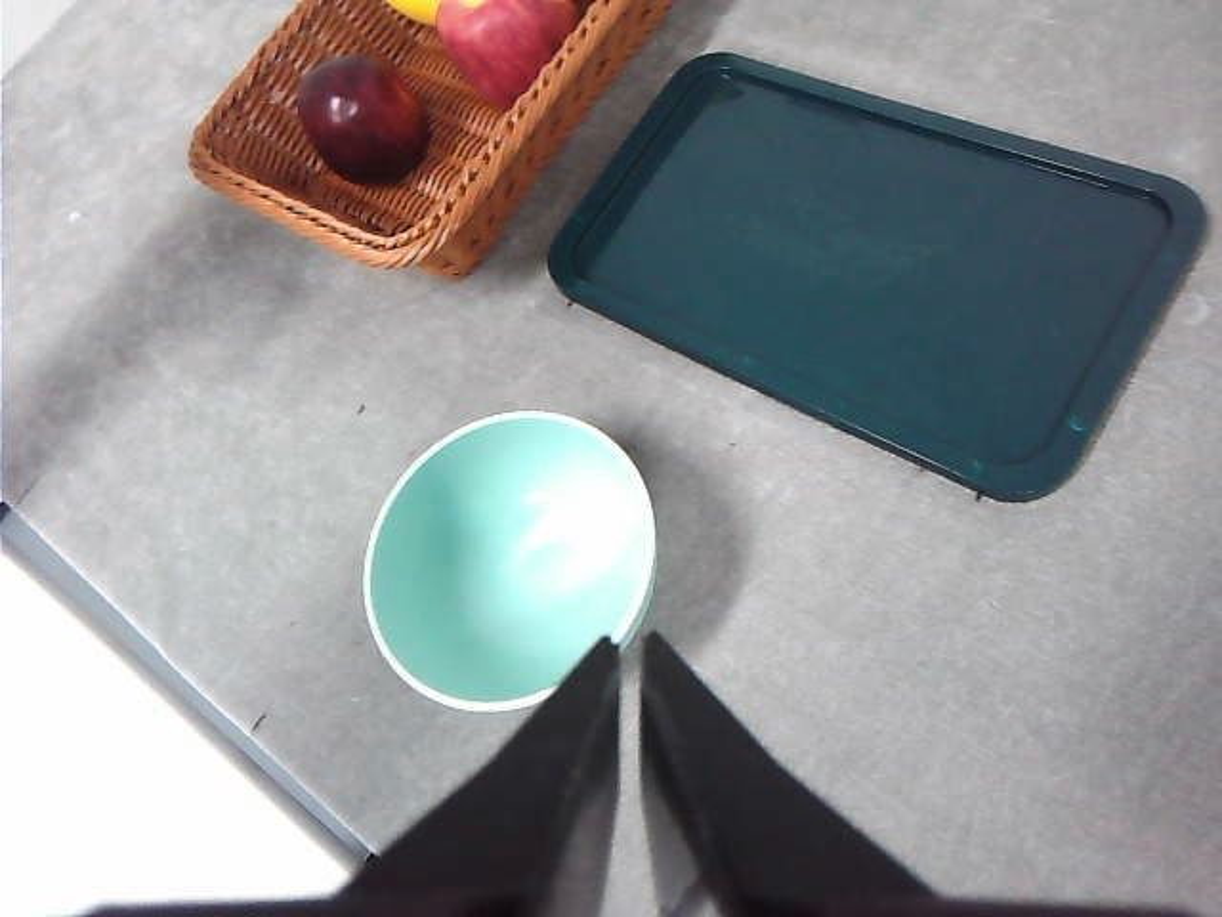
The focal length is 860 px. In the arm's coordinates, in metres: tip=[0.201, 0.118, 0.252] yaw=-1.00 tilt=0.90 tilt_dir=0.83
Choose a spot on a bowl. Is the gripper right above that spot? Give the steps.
Bowl: at (510, 543)
Spot straight below the gripper: (815, 816)
Gap right in the picture: about -0.125 m
Gap up in the picture: about 0.116 m
Picture right, in the arm's axes = (cos(yaw), sin(yaw)) = (cos(-1.00), sin(-1.00)) = (0.540, -0.841)
Picture up, in the arm's axes = (-sin(yaw), cos(yaw)) = (0.841, 0.540)
Move = gap right * picture right + gap up * picture up = -0.125 * (0.540, -0.841) + 0.116 * (0.841, 0.540) = (0.030, 0.168) m
New position = tip + move = (0.201, 0.118) + (0.030, 0.168) = (0.231, 0.286) m
Length of the move = sqrt(0.030^2 + 0.168^2) = 0.171 m
Lined up (within 0.02 m)? 0.171 >= 0.02, so no
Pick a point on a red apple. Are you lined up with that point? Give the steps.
Red apple: at (363, 115)
Spot straight below the gripper: (815, 816)
Gap right in the picture: about -0.193 m
Gap up in the picture: about 0.336 m
Picture right, in the arm's axes = (cos(yaw), sin(yaw)) = (cos(-1.00), sin(-1.00)) = (0.540, -0.841)
Picture up, in the arm's axes = (-sin(yaw), cos(yaw)) = (0.841, 0.540)
Move = gap right * picture right + gap up * picture up = -0.193 * (0.540, -0.841) + 0.336 * (0.841, 0.540) = (0.178, 0.344) m
New position = tip + move = (0.201, 0.118) + (0.178, 0.344) = (0.379, 0.462) m
Length of the move = sqrt(0.178^2 + 0.344^2) = 0.387 m
Lined up (within 0.02 m)? 0.387 >= 0.02, so no
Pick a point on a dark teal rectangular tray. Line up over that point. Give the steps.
Dark teal rectangular tray: at (948, 287)
Spot straight below the gripper: (815, 816)
Gap right in the picture: about 0.080 m
Gap up in the picture: about 0.215 m
Picture right, in the arm's axes = (cos(yaw), sin(yaw)) = (cos(-1.00), sin(-1.00)) = (0.540, -0.841)
Picture up, in the arm's axes = (-sin(yaw), cos(yaw)) = (0.841, 0.540)
Move = gap right * picture right + gap up * picture up = 0.080 * (0.540, -0.841) + 0.215 * (0.841, 0.540) = (0.224, 0.049) m
New position = tip + move = (0.201, 0.118) + (0.224, 0.049) = (0.425, 0.167) m
Length of the move = sqrt(0.224^2 + 0.049^2) = 0.229 m
Lined up already (within 0.02 m)? 0.229 >= 0.02, so no
